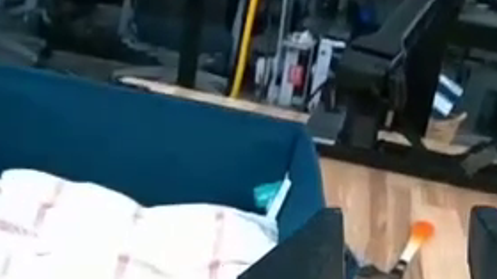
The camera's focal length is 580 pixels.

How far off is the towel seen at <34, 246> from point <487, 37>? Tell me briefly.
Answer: It's about 1179 mm.
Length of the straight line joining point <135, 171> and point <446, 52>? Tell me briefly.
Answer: Around 1000 mm, point to point.
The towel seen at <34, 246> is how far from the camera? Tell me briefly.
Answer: The towel seen at <34, 246> sits about 352 mm away.
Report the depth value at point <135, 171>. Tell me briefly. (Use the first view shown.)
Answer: 494 mm from the camera.
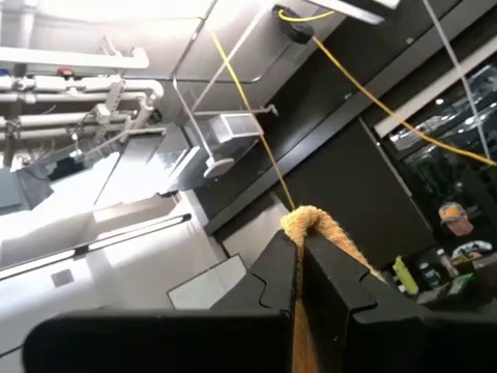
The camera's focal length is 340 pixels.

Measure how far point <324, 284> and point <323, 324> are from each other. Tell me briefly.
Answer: About 11 mm.
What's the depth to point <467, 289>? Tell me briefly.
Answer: 2053 mm or so.
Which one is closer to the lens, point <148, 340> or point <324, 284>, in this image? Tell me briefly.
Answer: It looks like point <148, 340> is nearer.
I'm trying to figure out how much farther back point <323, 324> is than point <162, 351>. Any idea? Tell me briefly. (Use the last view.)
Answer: 42 mm farther.
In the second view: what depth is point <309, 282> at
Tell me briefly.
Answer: The depth is 89 mm.
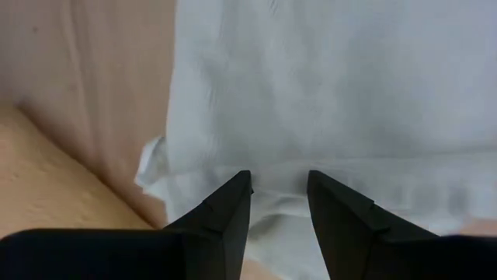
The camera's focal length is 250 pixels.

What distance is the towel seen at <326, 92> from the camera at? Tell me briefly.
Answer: 121 mm or so.
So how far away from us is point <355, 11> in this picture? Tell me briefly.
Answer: I'd estimate 114 mm.
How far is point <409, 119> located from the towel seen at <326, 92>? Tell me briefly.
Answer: Estimated: 40 mm.
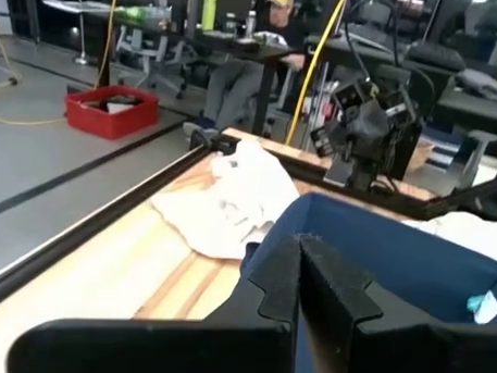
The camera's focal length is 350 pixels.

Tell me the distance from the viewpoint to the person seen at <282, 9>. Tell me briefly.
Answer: 3492 mm, roughly.
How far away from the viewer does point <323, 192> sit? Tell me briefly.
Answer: 852 mm.
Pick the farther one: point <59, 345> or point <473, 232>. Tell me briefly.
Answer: That's point <473, 232>.
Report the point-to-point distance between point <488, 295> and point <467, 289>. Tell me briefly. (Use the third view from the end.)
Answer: Roughly 123 mm in a straight line.
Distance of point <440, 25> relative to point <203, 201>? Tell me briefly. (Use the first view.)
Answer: Around 971 mm, point to point.
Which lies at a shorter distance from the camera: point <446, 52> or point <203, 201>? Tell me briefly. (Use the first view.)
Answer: Point <203, 201> is in front.
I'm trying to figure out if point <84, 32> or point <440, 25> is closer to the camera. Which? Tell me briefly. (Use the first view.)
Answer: Going with point <440, 25>.
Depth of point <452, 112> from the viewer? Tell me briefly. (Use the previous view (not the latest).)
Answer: Approximately 113 mm.
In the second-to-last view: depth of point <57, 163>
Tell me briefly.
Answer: Point <57, 163> sits about 169 mm away.
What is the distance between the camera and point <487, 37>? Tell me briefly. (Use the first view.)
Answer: 1270 mm or so.
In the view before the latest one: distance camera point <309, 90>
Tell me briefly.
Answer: Depth: 122 mm.
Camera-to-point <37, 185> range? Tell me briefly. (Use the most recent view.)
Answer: 2246 mm from the camera.
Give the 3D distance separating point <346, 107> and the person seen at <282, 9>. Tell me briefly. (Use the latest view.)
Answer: It's about 3291 mm.
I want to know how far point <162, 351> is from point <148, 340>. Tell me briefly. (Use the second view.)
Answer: Best guess: 2 mm.
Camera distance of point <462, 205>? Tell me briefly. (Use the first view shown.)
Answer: Roughly 768 mm.
